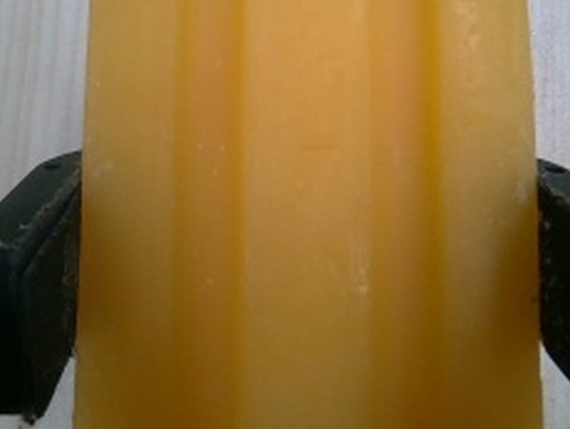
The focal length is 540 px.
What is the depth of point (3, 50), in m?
0.177
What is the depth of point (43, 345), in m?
0.072
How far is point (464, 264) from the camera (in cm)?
7.6
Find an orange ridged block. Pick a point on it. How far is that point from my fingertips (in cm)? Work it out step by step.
Where the fingertips would meet: pixel (293, 184), depth: about 11.4 cm
Orange ridged block: pixel (308, 256), depth: about 7.5 cm
Forward = object depth - fingertip depth = 7.5 - 11.4 = -3.9 cm
Right of the fingertips: about -0.1 cm
Down from the fingertips: about 0.7 cm
Straight-line distance = sqrt(forward^2 + right^2 + down^2) = sqrt((-3.9)^2 + (-0.1)^2 + 0.7^2) = 4.0 cm
